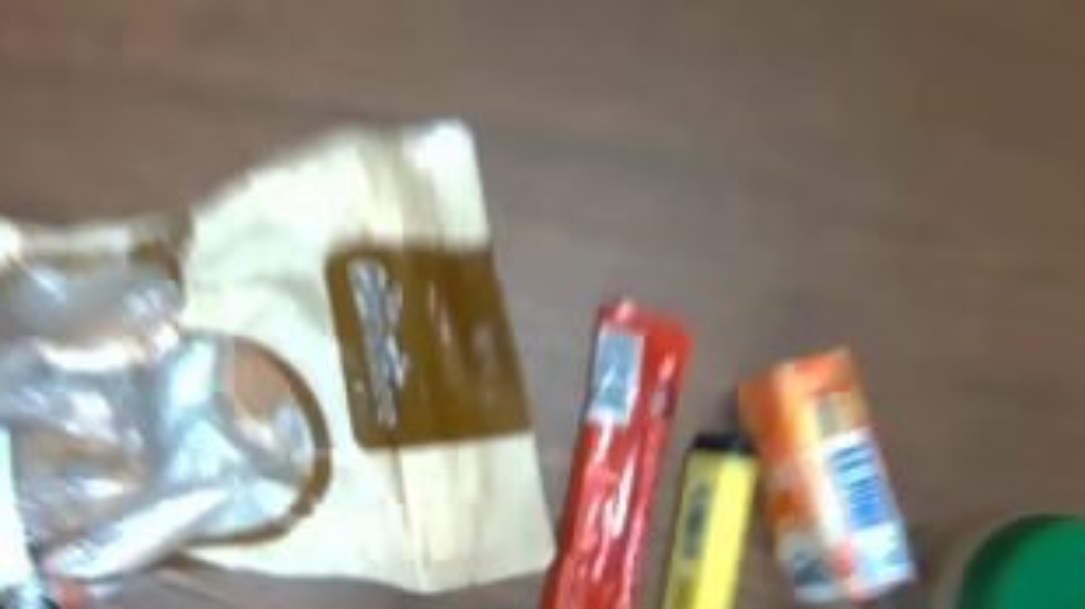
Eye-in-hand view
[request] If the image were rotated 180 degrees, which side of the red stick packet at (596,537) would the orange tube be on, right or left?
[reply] left
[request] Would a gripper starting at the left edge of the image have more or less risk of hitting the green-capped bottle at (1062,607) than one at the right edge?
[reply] less
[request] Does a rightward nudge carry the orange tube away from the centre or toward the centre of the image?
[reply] away from the centre
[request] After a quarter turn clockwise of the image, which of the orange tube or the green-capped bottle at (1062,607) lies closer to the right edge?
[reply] the orange tube
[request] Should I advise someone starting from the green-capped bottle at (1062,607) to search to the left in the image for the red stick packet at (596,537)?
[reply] yes
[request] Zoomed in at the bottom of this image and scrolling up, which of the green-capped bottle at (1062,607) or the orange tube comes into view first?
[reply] the green-capped bottle
